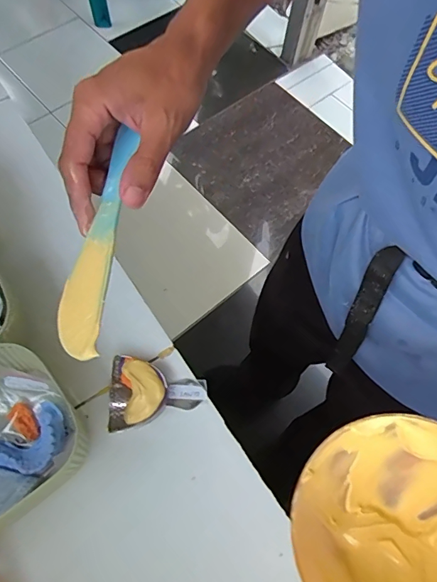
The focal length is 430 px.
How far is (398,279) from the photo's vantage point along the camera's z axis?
1.211 ft

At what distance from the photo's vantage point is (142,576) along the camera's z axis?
34.7 cm

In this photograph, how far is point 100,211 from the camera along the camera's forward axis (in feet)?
0.912

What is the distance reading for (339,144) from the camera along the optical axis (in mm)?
1649

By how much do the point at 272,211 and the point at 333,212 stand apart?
3.601 ft

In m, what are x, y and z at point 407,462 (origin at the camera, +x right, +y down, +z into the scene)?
(0.129, 0.117, 0.296)

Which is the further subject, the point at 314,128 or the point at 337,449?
the point at 314,128

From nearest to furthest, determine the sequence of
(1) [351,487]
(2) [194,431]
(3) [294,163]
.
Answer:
(1) [351,487] → (2) [194,431] → (3) [294,163]

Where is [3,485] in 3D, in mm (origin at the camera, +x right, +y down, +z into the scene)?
(-173, 156, 345)

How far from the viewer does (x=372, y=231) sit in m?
0.386

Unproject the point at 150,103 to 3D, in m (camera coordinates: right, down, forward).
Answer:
(-0.042, -0.116, 0.272)

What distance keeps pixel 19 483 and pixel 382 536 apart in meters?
0.276

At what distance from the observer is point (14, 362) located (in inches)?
14.28

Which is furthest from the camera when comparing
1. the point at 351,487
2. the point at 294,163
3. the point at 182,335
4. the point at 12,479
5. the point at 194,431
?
the point at 294,163

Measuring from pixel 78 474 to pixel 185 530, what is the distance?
10.3cm

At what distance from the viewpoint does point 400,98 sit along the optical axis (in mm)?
248

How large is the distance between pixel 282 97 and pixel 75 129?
167.3cm

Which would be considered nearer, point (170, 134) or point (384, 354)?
point (170, 134)

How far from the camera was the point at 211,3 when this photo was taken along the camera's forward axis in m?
0.296

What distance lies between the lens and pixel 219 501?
37.8 centimetres

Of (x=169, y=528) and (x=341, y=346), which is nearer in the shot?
(x=169, y=528)

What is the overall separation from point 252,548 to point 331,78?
1.860m

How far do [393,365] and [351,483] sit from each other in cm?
19.7
